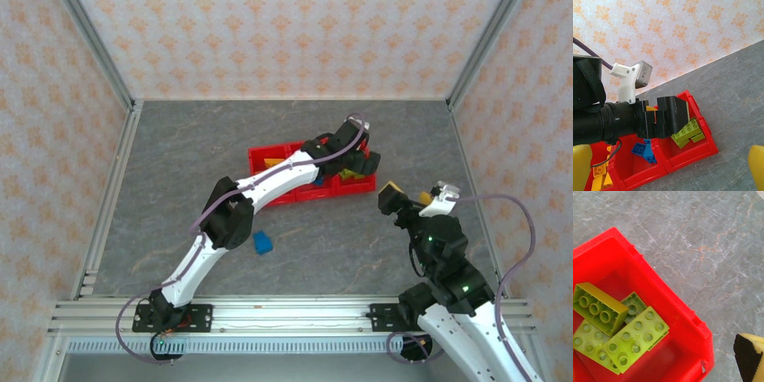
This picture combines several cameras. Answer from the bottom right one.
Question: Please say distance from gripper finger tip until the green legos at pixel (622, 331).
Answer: 3.0 inches

